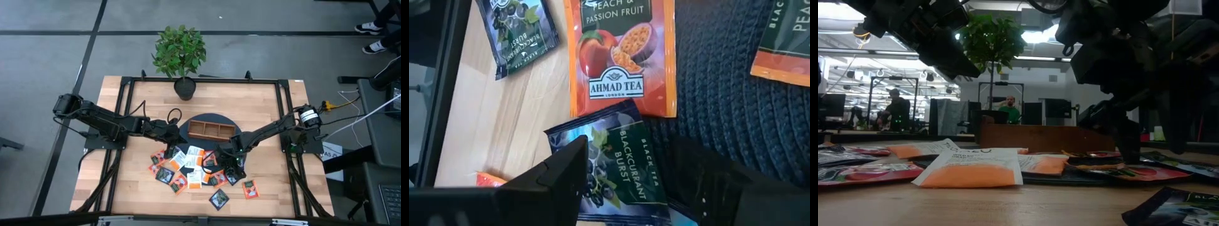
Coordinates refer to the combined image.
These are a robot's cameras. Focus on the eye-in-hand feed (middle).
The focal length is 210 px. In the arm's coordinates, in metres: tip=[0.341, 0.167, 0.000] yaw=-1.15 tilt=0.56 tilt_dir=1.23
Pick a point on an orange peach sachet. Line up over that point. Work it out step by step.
Orange peach sachet: at (621, 56)
Going straight down, the gripper lands at: (630, 147)
Error right in the image ≈ -0.005 m
Error up in the image ≈ 0.049 m
Image right, in the arm's axes = (cos(yaw), sin(yaw)) = (cos(-1.15), sin(-1.15)) = (0.408, -0.913)
Image up, in the arm's axes = (-sin(yaw), cos(yaw)) = (0.913, 0.408)
Move = error right · image right + error up · image up = -0.005 · (0.408, -0.913) + 0.049 · (0.913, 0.408) = (0.043, 0.025) m
New position = tip + move = (0.341, 0.167) + (0.043, 0.025) = (0.384, 0.192) m
Length of the move = √(0.043² + 0.025²) = 0.050 m
Lined up before the move (within 0.02 m)? 0.050 ≥ 0.02, so no
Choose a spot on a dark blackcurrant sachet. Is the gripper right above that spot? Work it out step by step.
Dark blackcurrant sachet: at (619, 164)
Going straight down, the gripper lands at: (630, 147)
Error right in the image ≈ -0.005 m
Error up in the image ≈ -0.010 m
Image right, in the arm's axes = (cos(yaw), sin(yaw)) = (cos(-1.15), sin(-1.15)) = (0.408, -0.913)
Image up, in the arm's axes = (-sin(yaw), cos(yaw)) = (0.913, 0.408)
Move = error right · image right + error up · image up = -0.005 · (0.408, -0.913) + (-0.010) · (0.913, 0.408) = (-0.011, 0.000) m
New position = tip + move = (0.341, 0.167) + (-0.011, 0.000) = (0.330, 0.167) m
Length of the move = √((-0.011)² + 0.000²) = 0.011 m
Lined up (within 0.02 m)? 0.011 < 0.02, so yes
